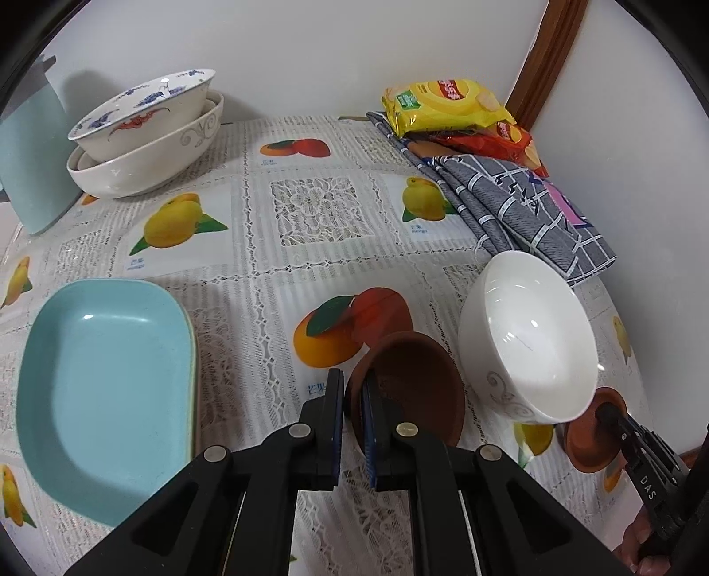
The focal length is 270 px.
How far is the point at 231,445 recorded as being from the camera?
0.428 ft

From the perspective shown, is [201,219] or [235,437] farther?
[201,219]

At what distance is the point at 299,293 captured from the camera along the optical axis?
0.185 meters

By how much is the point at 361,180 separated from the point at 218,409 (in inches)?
9.48

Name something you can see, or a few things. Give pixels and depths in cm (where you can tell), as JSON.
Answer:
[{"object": "white bowl", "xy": [527, 336], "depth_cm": 19.1}, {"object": "brown clay saucer", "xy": [416, 386], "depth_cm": 13.7}, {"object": "folded grey checked cloth", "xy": [508, 208], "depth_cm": 21.3}, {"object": "light blue jug", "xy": [35, 163]}]

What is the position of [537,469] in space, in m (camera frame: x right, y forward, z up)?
(0.147, 0.147, -0.126)

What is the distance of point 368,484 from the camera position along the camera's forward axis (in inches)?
5.29

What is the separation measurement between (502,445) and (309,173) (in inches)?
11.61

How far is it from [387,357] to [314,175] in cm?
20.3

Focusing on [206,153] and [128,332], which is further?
[206,153]

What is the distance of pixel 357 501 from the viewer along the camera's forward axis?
12.8 centimetres

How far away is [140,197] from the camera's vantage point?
205 millimetres

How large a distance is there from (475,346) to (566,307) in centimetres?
10.9

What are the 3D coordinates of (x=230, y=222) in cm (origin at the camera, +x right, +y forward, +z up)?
(-10.0, 20.4, 7.1)

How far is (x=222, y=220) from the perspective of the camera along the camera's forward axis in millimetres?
203

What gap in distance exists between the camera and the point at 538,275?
0.173 m

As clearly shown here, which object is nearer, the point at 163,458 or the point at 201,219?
the point at 163,458

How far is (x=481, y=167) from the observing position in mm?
262
